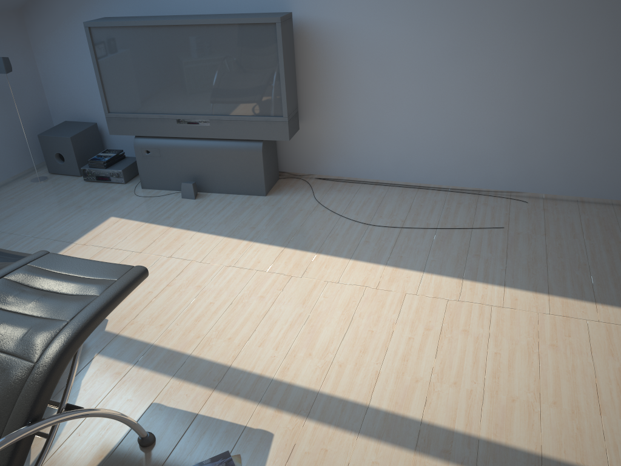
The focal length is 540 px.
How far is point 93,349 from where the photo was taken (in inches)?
117

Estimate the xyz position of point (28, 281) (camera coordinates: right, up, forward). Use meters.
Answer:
(-1.22, -0.21, 2.33)

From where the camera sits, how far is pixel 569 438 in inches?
90.2

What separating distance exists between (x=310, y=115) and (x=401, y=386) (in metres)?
2.77

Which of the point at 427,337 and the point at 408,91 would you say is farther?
the point at 408,91

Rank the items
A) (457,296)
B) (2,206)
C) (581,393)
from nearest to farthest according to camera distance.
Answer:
(581,393) → (457,296) → (2,206)

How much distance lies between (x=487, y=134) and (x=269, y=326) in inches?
95.2

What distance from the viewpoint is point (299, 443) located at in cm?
234

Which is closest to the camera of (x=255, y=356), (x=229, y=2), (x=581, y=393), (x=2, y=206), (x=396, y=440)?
(x=396, y=440)

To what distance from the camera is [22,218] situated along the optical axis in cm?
453

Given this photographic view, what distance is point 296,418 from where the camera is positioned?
8.08ft

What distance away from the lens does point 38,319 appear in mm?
2086

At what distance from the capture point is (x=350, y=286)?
3.39 meters

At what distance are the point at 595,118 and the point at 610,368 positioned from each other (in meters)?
2.09

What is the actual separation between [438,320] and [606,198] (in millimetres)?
2090

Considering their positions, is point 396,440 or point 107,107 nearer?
point 396,440

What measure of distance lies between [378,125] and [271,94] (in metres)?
0.94

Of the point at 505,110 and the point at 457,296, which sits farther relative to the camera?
the point at 505,110

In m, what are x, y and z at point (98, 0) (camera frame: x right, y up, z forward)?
(-1.92, 2.10, 4.87)

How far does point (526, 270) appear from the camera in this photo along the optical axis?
135 inches

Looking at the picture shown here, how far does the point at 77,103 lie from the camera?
549 centimetres

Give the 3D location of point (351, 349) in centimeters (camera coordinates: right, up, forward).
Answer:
(22, -62, 286)

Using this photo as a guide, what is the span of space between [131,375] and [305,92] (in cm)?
282
